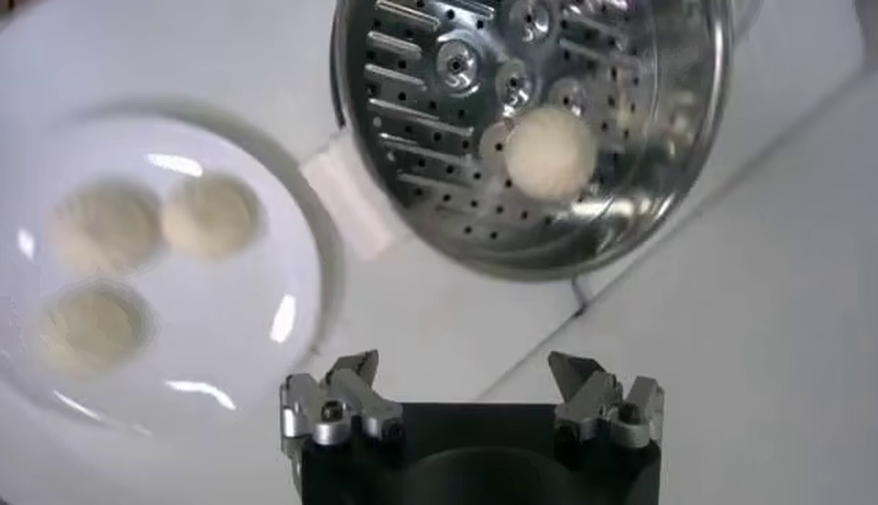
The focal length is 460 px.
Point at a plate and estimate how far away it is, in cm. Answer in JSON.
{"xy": [233, 310], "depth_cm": 48.1}
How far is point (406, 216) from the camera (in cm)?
30.5
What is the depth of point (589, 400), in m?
0.167
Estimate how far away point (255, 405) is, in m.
0.509
